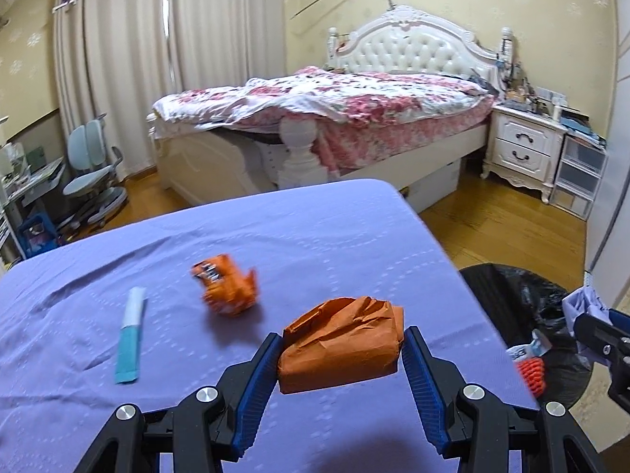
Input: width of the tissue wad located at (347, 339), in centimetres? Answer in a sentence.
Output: The width of the tissue wad located at (347, 339) is 4.7 centimetres.
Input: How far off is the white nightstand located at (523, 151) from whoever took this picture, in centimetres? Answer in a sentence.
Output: Along the camera's viewing axis, the white nightstand located at (523, 151) is 157.1 centimetres out.
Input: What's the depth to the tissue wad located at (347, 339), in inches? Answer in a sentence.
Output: Relative to the camera, the tissue wad located at (347, 339) sits at a depth of 4.3 inches.
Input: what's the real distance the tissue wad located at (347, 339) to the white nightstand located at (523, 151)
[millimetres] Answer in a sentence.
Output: In the real scene, the tissue wad located at (347, 339) and the white nightstand located at (523, 151) are separated by 2076 millimetres, point to point.
